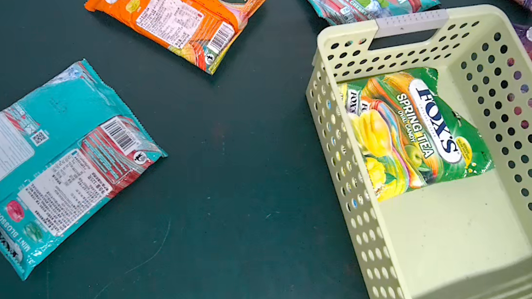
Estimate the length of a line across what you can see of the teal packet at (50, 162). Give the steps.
True span: about 12.2 cm
Endpoints: (7, 108), (92, 214)
Apparent span = sqrt((92 - 7)^2 + (214 - 108)^2) = 136 px
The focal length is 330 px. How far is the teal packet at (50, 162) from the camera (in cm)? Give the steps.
Distance from the camera = focal length * true span / apparent span = 330 * 12.2 / 136 = 29.6 cm
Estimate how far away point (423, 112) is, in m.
0.352
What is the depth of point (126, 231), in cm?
30.0
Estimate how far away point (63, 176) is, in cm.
28.7
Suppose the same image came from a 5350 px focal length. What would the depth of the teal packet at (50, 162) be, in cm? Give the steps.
Distance from the camera = focal length * true span / apparent span = 5350 * 12.2 / 136 = 479.9 cm
